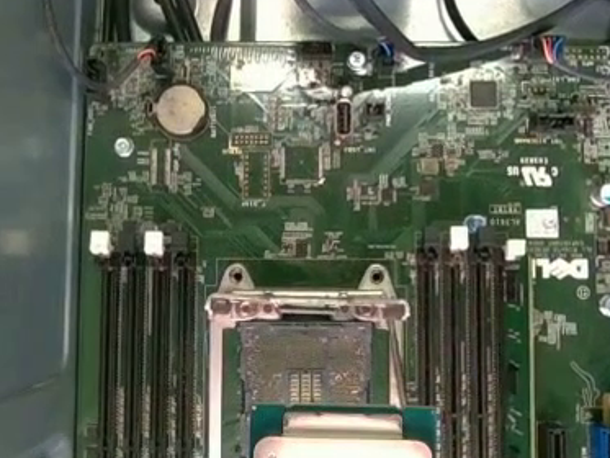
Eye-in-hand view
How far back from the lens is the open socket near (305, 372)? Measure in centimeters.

Close to 25.3 centimeters.

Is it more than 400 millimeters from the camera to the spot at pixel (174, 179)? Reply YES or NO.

NO

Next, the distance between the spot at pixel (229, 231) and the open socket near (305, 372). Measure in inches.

I get 2.5 inches.

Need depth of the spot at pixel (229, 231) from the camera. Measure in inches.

10.2 inches.

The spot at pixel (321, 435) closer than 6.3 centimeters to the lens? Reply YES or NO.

NO

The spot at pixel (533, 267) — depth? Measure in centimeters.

25.8 centimeters, roughly.

